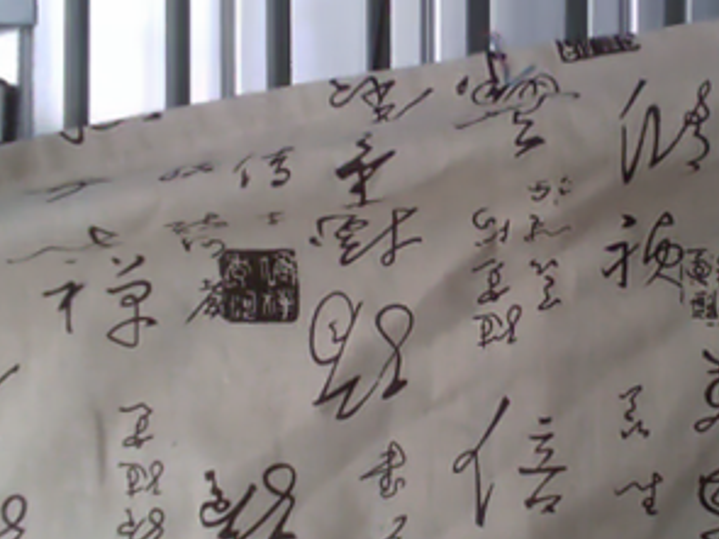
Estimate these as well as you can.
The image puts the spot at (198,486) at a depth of 43.5 centimeters.
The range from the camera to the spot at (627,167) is 38.7 centimeters.
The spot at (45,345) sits 45.1 centimeters from the camera.
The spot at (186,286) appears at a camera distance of 44.4 centimeters.
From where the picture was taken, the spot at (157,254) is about 43.9 centimeters away.
